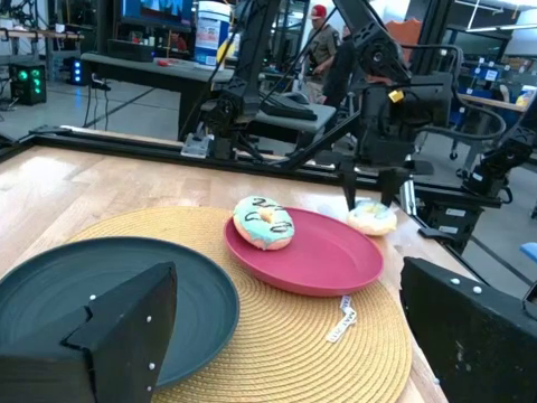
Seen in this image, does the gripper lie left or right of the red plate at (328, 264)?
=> left
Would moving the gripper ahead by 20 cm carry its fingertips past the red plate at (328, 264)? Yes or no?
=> no
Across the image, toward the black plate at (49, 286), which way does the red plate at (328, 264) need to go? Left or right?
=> left
